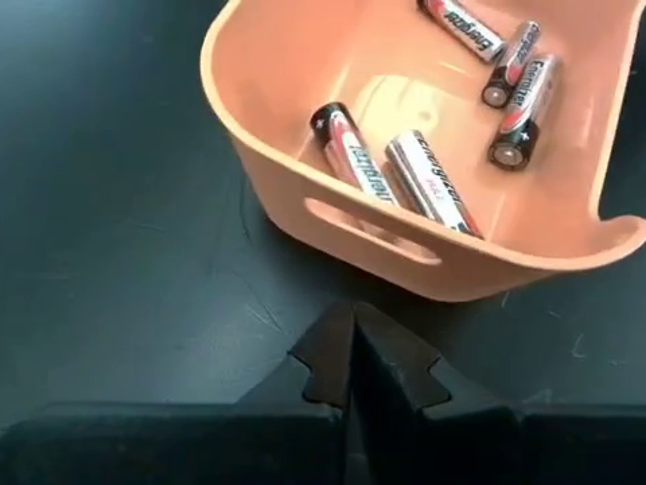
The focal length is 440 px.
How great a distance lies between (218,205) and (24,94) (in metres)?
0.10

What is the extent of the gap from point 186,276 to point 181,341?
23 mm

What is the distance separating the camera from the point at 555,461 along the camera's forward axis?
0.118 ft

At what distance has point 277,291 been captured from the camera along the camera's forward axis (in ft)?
0.50

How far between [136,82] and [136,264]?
8.6 centimetres

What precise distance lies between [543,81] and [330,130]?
94 millimetres

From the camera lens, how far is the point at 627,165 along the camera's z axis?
19.2 centimetres

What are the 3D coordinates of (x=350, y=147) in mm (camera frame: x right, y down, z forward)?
(10, -35, 161)

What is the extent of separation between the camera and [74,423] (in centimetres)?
3.4

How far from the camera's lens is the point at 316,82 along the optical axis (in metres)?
0.18

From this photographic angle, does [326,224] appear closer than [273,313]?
Yes

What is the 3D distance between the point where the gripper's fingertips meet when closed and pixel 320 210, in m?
0.03

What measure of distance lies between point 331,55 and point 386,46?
3.6 centimetres

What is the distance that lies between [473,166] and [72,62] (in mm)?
179

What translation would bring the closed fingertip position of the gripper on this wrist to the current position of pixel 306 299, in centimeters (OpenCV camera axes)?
(-1.3, 0.0, 4.1)

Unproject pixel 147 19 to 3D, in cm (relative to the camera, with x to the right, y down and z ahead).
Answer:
(-8.4, -10.6, 20.4)

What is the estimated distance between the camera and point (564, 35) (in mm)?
199

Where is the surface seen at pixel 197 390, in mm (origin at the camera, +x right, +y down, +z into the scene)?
(-39, 46, 134)

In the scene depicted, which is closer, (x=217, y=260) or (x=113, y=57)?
(x=217, y=260)

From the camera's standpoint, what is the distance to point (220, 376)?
0.449ft

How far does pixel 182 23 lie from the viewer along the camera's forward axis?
0.673ft

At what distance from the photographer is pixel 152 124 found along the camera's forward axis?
17.8 centimetres

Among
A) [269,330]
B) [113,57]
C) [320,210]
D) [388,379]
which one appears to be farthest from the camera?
[113,57]

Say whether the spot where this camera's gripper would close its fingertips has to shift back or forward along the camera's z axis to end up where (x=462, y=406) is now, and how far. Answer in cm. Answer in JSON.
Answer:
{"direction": "back", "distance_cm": 5.1}

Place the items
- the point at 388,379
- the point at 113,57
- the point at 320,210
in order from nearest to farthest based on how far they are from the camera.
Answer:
1. the point at 388,379
2. the point at 320,210
3. the point at 113,57

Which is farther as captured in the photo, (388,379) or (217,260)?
(217,260)

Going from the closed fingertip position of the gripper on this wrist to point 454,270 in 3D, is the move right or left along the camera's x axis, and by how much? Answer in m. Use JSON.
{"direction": "right", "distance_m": 0.025}
